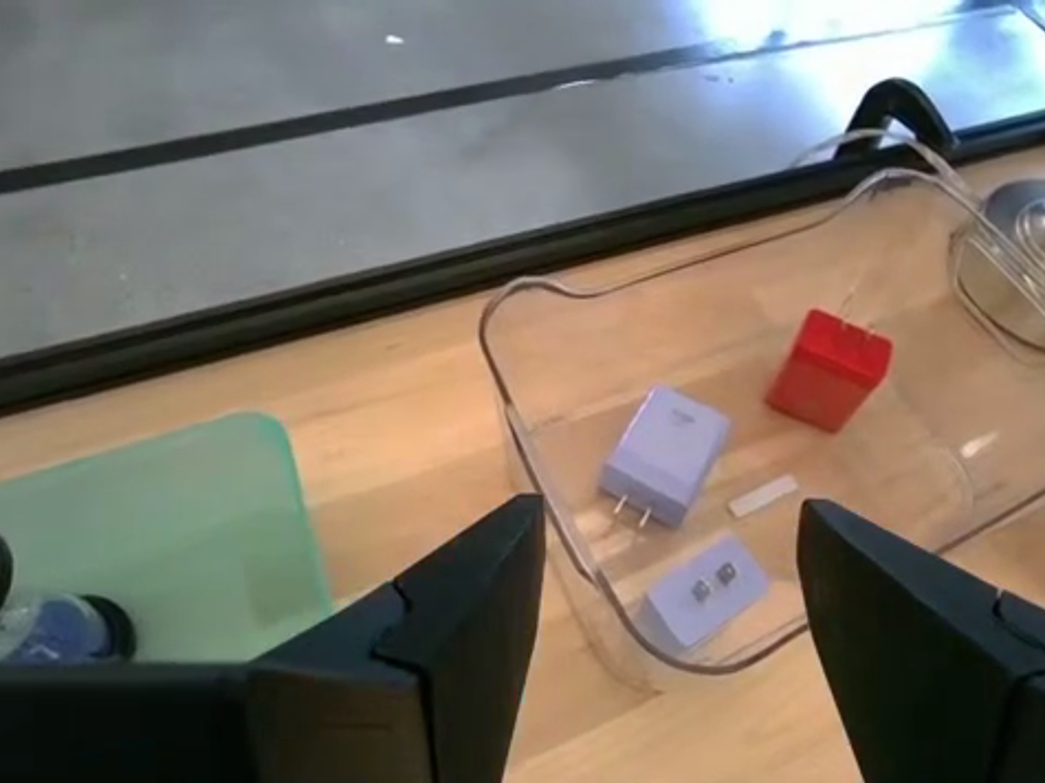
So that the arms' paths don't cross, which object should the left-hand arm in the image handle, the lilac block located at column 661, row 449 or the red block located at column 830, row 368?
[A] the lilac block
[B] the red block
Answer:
[A] the lilac block
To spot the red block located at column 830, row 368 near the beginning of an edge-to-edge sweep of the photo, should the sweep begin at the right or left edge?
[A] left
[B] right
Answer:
[B] right
